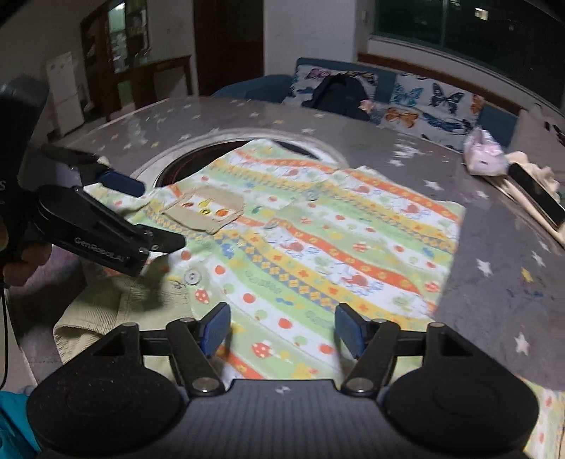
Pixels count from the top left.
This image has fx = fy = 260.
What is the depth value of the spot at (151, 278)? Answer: 7.6 in
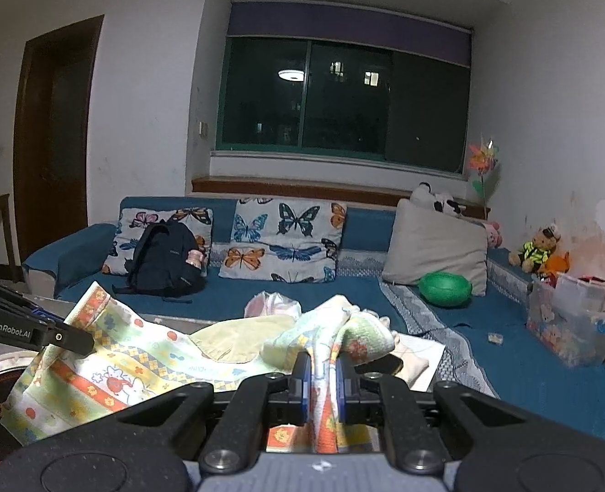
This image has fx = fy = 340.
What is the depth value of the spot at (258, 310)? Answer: 21.2 in
